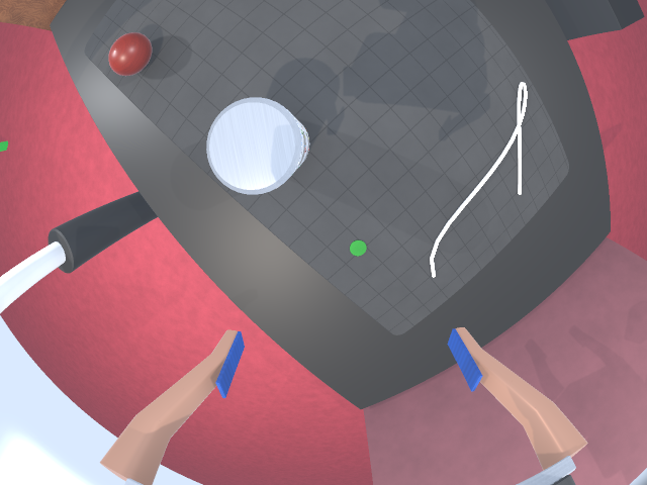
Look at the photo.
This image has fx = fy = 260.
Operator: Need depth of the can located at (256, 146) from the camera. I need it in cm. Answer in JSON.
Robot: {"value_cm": 15.1}
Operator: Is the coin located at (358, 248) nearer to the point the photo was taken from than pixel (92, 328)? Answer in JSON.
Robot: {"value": true}
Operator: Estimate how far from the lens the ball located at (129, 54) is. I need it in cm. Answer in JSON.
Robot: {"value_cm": 16.9}
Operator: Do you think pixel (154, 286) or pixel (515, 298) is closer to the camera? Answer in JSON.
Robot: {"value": "pixel (515, 298)"}
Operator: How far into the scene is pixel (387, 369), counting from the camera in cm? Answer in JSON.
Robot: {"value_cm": 40.1}
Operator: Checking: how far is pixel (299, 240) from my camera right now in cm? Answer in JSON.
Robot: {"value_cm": 30.8}
